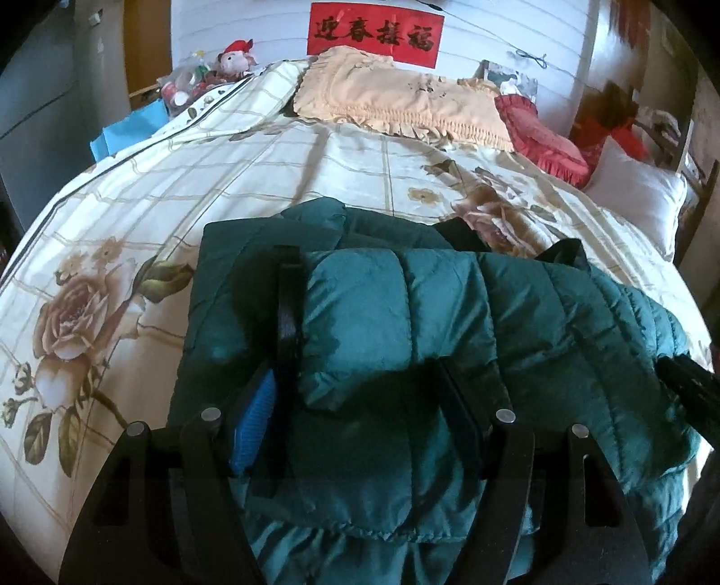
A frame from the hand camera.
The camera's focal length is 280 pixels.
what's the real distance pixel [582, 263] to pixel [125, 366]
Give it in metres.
0.408 m.
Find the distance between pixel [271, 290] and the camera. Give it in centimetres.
12.9 cm.
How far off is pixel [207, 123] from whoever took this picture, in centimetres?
54.2 cm.
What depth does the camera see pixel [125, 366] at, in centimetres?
14.8 cm.
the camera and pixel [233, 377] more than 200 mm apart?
No.
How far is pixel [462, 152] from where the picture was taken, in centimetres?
62.1 cm.
